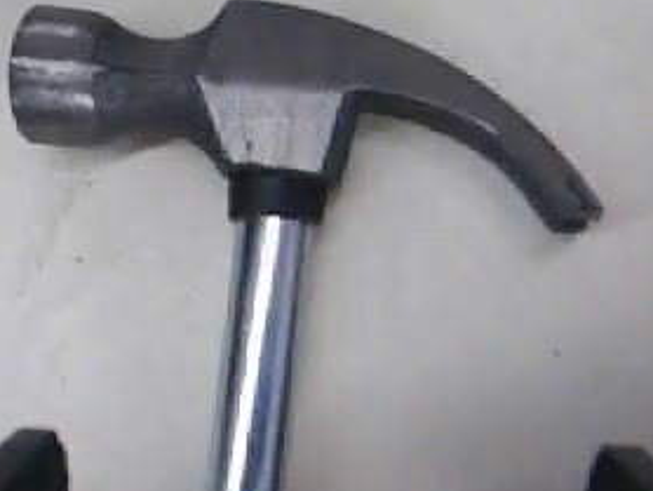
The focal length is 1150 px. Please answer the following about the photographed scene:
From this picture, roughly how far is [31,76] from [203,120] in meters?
0.030

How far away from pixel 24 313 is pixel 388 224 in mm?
66

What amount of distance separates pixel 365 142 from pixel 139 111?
40 mm

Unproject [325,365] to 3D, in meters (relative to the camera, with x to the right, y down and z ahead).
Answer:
(0.000, 0.021, 0.200)

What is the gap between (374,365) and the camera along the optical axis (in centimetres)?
20.0

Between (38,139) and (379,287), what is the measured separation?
2.56 inches

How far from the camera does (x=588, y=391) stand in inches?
7.78

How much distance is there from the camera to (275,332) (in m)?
0.194

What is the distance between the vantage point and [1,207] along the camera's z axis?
0.676 ft

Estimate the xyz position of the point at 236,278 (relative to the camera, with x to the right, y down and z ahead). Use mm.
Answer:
(-16, 6, 198)

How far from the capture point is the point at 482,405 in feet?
0.650

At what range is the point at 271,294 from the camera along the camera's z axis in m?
0.194

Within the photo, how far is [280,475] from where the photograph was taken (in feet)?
0.637

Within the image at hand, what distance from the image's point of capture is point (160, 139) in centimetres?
20.6

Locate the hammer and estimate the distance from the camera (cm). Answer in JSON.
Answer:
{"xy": [278, 106], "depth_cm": 19.1}
